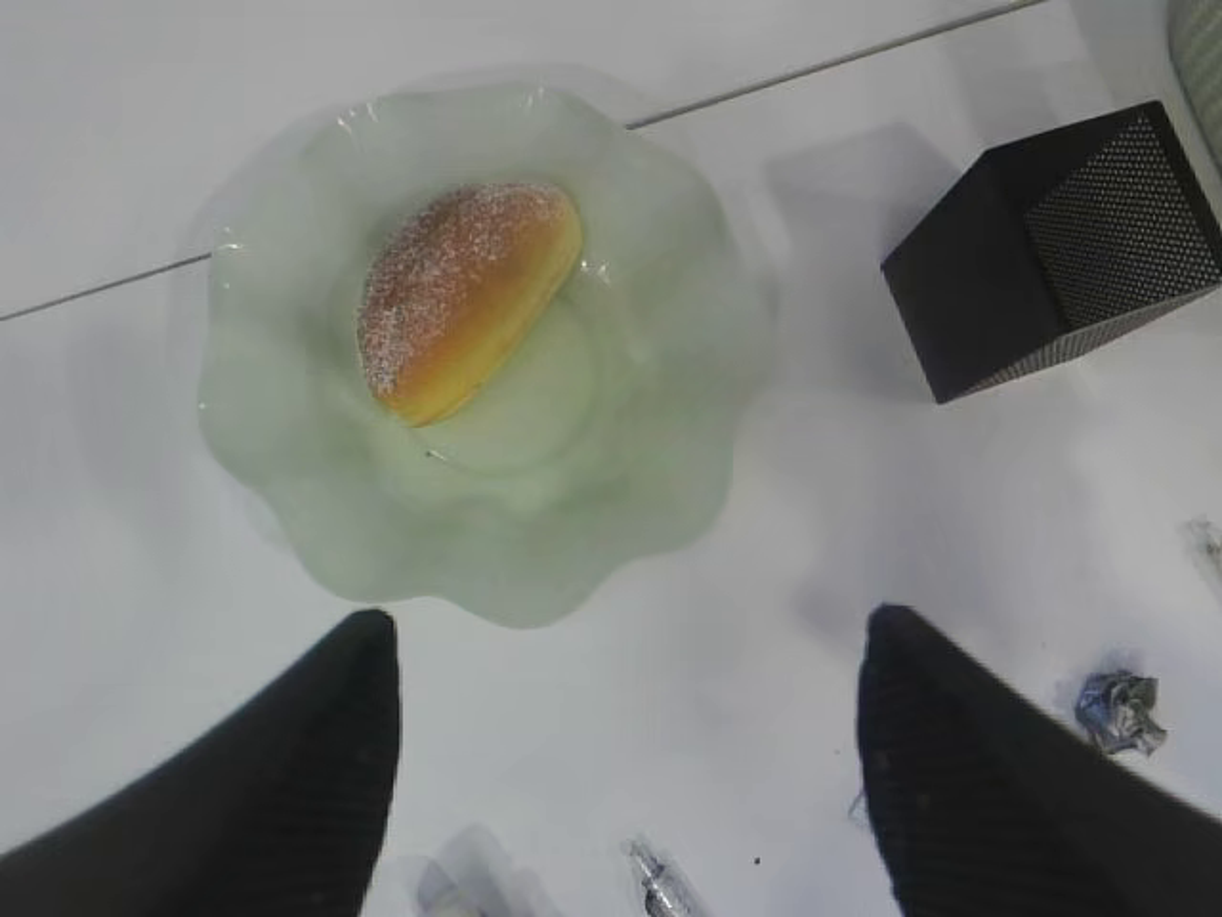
How wide does the plate at (587, 463) measure? Answer: approx. 21.1 cm
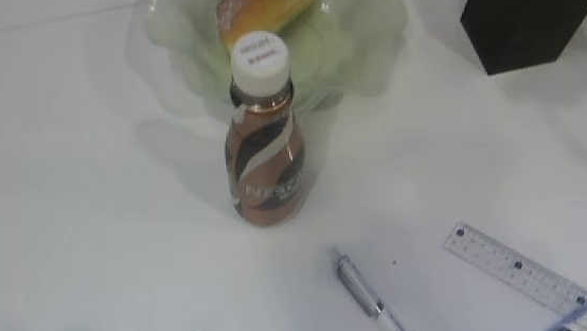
How wide does the bottle at (265, 144) measure? Answer: approx. 4.4 cm
